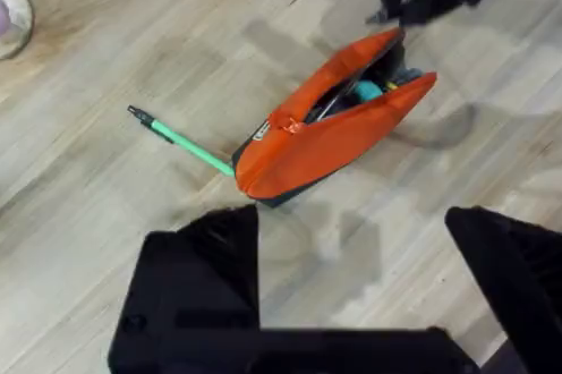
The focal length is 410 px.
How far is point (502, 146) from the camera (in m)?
0.486
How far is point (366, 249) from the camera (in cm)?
46.5
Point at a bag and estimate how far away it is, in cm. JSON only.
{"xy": [301, 146], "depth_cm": 38.5}
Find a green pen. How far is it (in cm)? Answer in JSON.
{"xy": [147, 120], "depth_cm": 46.6}
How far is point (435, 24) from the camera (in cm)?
50.0
